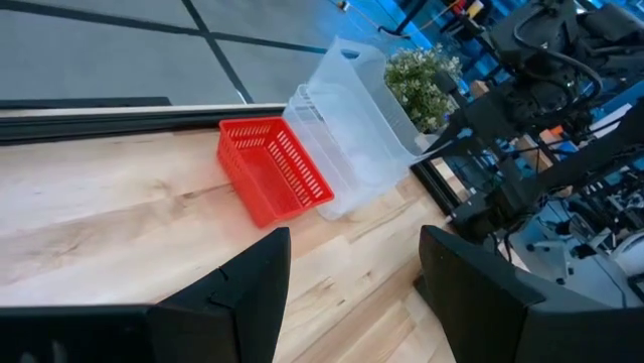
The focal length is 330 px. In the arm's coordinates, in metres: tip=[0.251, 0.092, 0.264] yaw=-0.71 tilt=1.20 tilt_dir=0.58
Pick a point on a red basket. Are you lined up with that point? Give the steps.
Red basket: at (280, 186)
Going straight down, the gripper lands: below the picture
Error right in the picture ≈ 0.092 m
Error up in the picture ≈ 0.281 m
Picture right, in the arm's axes = (cos(yaw), sin(yaw)) = (cos(-0.71), sin(-0.71)) = (0.758, -0.652)
Picture up, in the arm's axes = (-sin(yaw), cos(yaw)) = (0.652, 0.758)
Move = error right × picture right + error up × picture up = 0.092 × (0.758, -0.652) + 0.281 × (0.652, 0.758) = (0.253, 0.153) m
Goal = tip + move = (0.251, 0.092) + (0.253, 0.153) = (0.504, 0.245) m
Distance to move = √(0.253² + 0.153²) = 0.296 m
Lined up (within 0.02 m)? 0.296 ≥ 0.02, so no
